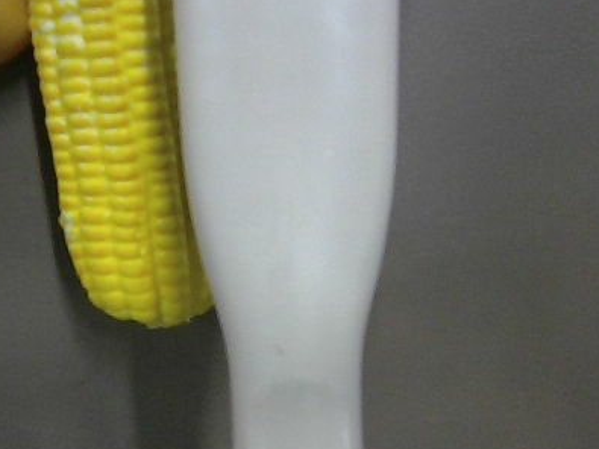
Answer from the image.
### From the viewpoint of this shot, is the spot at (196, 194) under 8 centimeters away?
no

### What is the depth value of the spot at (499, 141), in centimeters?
21.7 centimeters

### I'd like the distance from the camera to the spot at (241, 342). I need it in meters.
0.120 meters

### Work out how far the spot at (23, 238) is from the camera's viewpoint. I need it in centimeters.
20.9 centimeters

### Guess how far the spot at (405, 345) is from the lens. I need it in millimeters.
238 millimeters

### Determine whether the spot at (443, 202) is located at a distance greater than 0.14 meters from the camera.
yes

